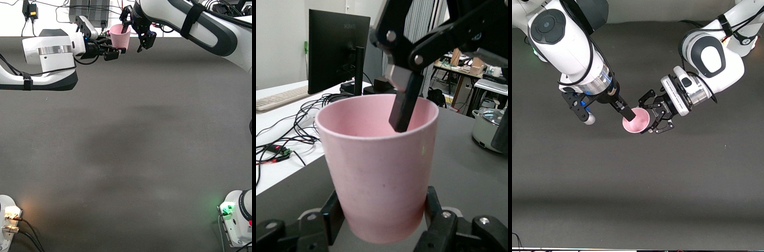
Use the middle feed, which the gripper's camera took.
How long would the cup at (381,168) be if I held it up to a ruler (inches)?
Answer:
3.8
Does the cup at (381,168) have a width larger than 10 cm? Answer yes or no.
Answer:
No.
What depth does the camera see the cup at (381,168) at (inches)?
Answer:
3.7
